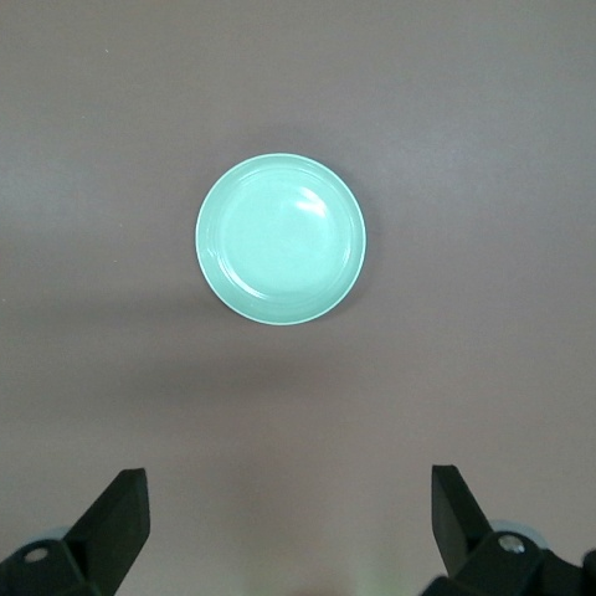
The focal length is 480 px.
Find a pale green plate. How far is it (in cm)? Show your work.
Location: (278, 230)
Edge pixels: (281, 154), (281, 324)
Size in the image = 324 - 154 = 170 px
Actual size: about 19.8 cm
Depth = focal length * actual size / size in the image = 480 * 19.8 / 170 = 55.9 cm
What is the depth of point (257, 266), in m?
0.583
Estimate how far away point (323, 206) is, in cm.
56.8
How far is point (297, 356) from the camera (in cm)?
60.3
